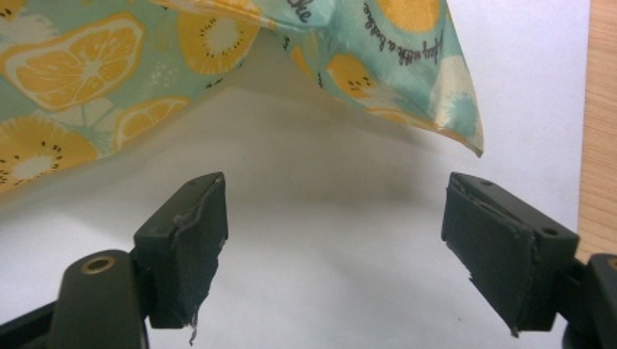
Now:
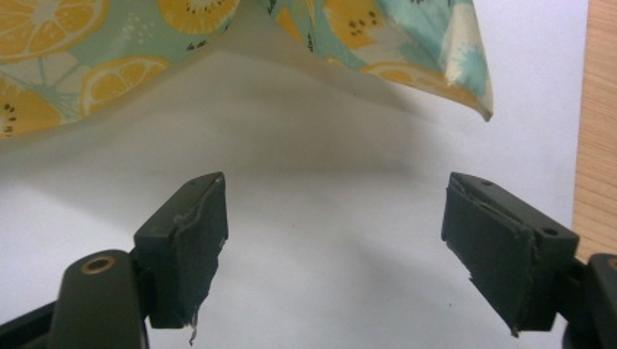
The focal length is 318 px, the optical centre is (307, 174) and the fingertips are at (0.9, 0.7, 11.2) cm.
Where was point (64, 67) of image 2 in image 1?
[102, 110]
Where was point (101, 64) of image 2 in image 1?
[132, 106]
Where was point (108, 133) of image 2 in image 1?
[135, 164]
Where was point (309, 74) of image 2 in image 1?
[319, 108]
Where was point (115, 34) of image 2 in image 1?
[145, 80]
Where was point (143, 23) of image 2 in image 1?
[169, 70]
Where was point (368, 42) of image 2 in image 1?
[365, 96]
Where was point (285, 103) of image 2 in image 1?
[298, 135]
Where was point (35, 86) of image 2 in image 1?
[77, 128]
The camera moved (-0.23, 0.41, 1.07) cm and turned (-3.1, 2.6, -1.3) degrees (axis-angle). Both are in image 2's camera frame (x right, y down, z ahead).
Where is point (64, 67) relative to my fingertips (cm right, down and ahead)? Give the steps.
In image 1: (102, 110)
Lens distortion: small, but the parallax is too slight for a reliable depth
Depth by eye: about 12.3 cm
Right of the camera = (x - centre x) * depth / focal length = (64 - 307) * 12.3 / 318 = -9.4 cm
Down from the camera = (y - centre y) * depth / focal length = (67 - 174) * 12.3 / 318 = -4.1 cm
From the fingertips = (right, down, depth) - fingertips = (-9.4, -4.1, 12.3) - (0.9, 0.7, 11.2) = (-10.3, -4.8, 1.1) cm
Between the fingers? no
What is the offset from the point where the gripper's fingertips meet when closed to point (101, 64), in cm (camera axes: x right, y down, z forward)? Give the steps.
In image 1: (132, 106)
Lens distortion: small
Corrected for the turn = (132, 106) rotated by (3.1, -2.6, 1.3) degrees = (112, 81)
Parallax in y = 81 - 64 = 17 px
Pixels from centre = 81 - 174 = -93 px
Depth = (focal length * move down - pixels from centre * move ahead) / parallax = (318 * 0.41 - (-93) * 1.07) / 17 = (130.38 - (-99.51)) / 17 = 229.89 / 17 = 13.5 cm
Right of the camera: about -8.9 cm
Down from the camera: about -4.7 cm
From the fingertips = (right, down, depth) - fingertips = (-8.9, -4.7, 13.5) - (0.9, 0.7, 11.2) = (-9.8, -5.4, 2.3) cm
Between the fingers? no
